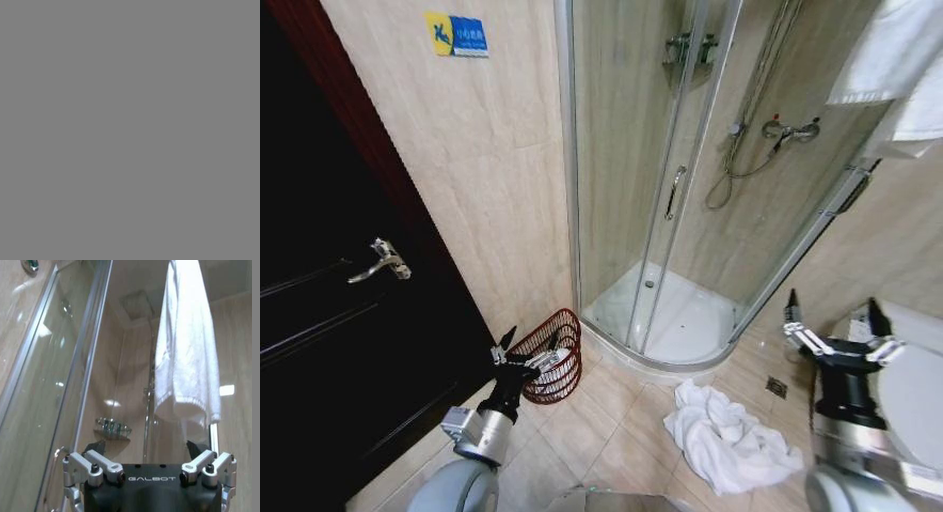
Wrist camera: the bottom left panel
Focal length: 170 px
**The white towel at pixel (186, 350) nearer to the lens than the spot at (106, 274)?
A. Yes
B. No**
A. Yes

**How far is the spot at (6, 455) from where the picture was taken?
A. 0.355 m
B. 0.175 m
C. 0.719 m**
C. 0.719 m

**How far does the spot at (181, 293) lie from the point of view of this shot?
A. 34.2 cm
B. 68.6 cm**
B. 68.6 cm

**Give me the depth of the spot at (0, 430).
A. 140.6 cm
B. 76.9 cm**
B. 76.9 cm

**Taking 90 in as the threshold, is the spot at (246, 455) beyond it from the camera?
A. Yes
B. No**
B. No

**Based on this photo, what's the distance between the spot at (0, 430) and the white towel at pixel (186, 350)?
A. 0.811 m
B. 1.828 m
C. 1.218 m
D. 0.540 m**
A. 0.811 m

